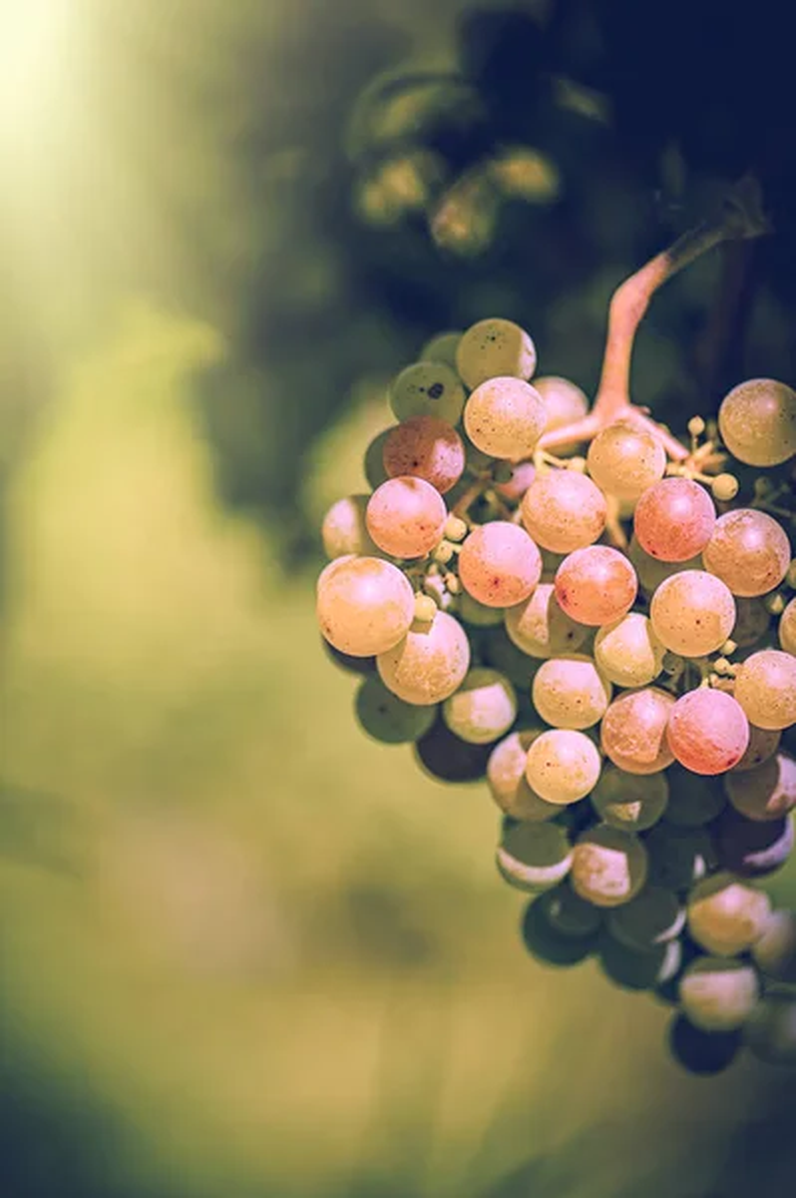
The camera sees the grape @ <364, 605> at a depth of 9.1 inches.
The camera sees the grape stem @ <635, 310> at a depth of 9.4 inches.
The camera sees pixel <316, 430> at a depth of 12.3 inches.
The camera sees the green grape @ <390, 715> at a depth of 10.2 inches.
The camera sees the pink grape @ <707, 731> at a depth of 8.9 inches.
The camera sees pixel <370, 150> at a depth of 11.4 inches.
